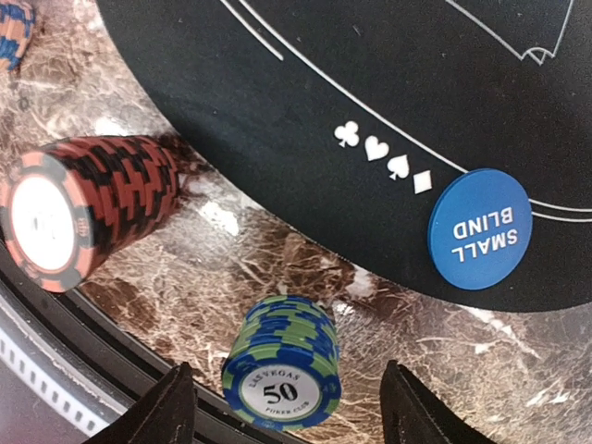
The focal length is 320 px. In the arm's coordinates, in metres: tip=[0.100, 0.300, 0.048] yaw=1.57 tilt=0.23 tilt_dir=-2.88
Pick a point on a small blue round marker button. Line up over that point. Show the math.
Small blue round marker button: pixel (479, 231)
Going straight down, the gripper lands at: (288, 383)
Error right in the image ≈ 0.072 m
Error up in the image ≈ 0.044 m
Image right, in the arm's axes = (cos(yaw), sin(yaw)) = (cos(1.57), sin(1.57)) = (0.001, 1.000)
Image up, in the arm's axes = (-sin(yaw), cos(yaw)) = (-1.000, 0.001)
Move = error right * image right + error up * image up = 0.072 * (0.001, 1.000) + 0.044 * (-1.000, 0.001) = (-0.044, 0.072) m
Goal = tip + move = (0.100, 0.300) + (-0.044, 0.072) = (0.056, 0.372) m
Length of the move = sqrt((-0.044)^2 + 0.072^2) = 0.084 m
Already lined up (within 0.02 m)? 0.084 >= 0.02, so no
